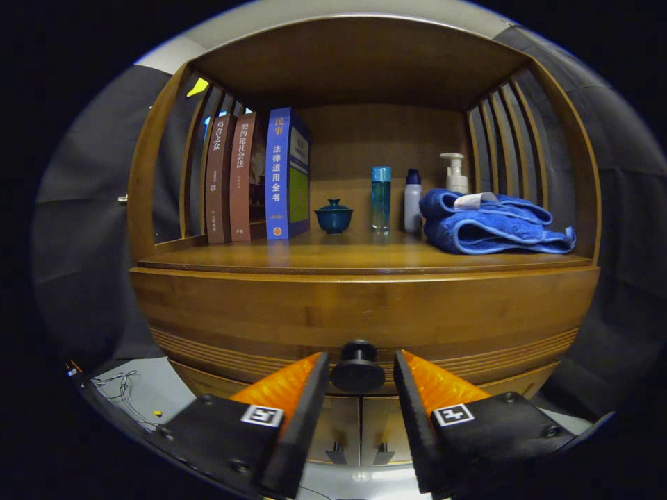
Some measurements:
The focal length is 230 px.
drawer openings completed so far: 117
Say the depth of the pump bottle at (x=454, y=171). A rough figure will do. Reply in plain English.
The pump bottle at (x=454, y=171) has a depth from the camera of 36 centimeters.

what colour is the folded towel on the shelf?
the towel is blue.

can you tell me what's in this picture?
a gripper is in front of a wooden cabinet whose open shelf holds some books, a lidded cup, a few bottles and a folded cloth.

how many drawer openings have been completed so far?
117 drawer openings

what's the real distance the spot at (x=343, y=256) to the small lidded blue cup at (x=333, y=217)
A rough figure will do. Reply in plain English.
The distance separating the spot at (x=343, y=256) and the small lidded blue cup at (x=333, y=217) is roughly 20 centimeters.

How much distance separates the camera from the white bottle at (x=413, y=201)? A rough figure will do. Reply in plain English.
The white bottle at (x=413, y=201) is at a depth of 39 centimeters.

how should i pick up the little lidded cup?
gently by the body, keeping it level so the lid stays on

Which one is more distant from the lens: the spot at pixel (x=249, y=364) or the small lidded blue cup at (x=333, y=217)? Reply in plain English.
Between the spot at pixel (x=249, y=364) and the small lidded blue cup at (x=333, y=217), the more distant from the lens is the small lidded blue cup at (x=333, y=217).

